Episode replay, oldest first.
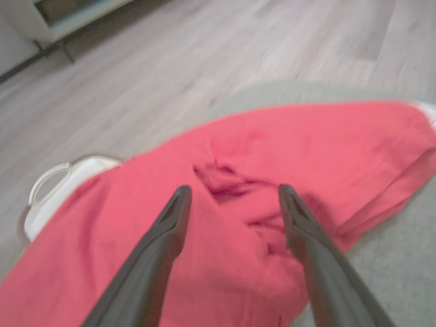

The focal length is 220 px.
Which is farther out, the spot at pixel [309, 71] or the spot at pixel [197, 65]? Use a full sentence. Given the spot at pixel [309, 71] and the spot at pixel [197, 65], the farther one from the lens is the spot at pixel [197, 65].
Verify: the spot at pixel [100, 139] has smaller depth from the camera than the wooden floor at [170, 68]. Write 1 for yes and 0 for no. 1
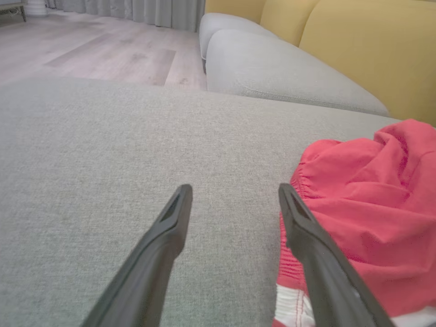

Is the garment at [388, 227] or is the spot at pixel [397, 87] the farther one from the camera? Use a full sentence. Of the garment at [388, 227] and the spot at pixel [397, 87], the one with the larger depth is the spot at pixel [397, 87].
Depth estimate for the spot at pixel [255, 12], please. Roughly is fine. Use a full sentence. The spot at pixel [255, 12] has a depth from the camera of 2467 mm.
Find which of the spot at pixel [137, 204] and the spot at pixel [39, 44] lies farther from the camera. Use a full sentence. Of the spot at pixel [137, 204] and the spot at pixel [39, 44], the more remote from the camera is the spot at pixel [39, 44].
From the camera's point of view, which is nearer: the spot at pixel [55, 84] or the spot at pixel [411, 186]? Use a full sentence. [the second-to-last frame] Between the spot at pixel [411, 186] and the spot at pixel [55, 84], the nearer to the camera turns out to be the spot at pixel [411, 186].
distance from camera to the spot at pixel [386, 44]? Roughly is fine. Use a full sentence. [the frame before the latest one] The range from the camera to the spot at pixel [386, 44] is 1003 mm.
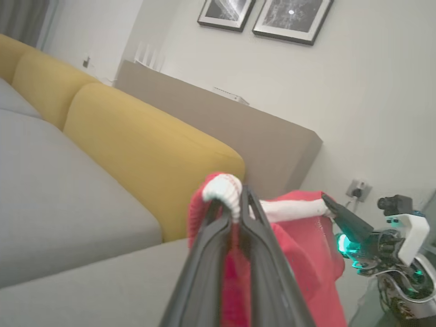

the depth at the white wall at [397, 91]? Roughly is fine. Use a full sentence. The estimated depth of the white wall at [397, 91] from the camera is 938 mm.
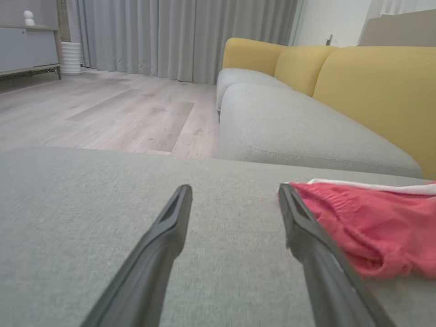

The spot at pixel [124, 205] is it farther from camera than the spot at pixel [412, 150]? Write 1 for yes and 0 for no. 0
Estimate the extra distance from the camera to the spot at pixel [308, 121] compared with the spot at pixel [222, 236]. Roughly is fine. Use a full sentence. Compared with the spot at pixel [222, 236], the spot at pixel [308, 121] is farther from the lens by 494 mm.
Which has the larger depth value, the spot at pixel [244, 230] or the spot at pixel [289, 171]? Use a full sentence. Between the spot at pixel [244, 230] and the spot at pixel [289, 171], the more distant from the lens is the spot at pixel [289, 171].
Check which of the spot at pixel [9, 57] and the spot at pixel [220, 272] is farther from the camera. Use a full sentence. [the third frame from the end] Given the spot at pixel [9, 57] and the spot at pixel [220, 272], the farther one from the lens is the spot at pixel [9, 57].
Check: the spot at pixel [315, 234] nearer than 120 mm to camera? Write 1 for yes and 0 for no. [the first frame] 1
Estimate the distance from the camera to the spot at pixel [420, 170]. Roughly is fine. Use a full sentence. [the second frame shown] The z-distance from the camera to the spot at pixel [420, 170] is 171 mm.
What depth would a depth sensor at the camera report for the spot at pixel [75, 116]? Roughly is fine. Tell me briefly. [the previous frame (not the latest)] The depth of the spot at pixel [75, 116] is 1371 mm.
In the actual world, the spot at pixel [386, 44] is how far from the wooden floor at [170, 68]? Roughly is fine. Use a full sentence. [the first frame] In the real scene, the spot at pixel [386, 44] and the wooden floor at [170, 68] are separated by 1067 mm, point to point.
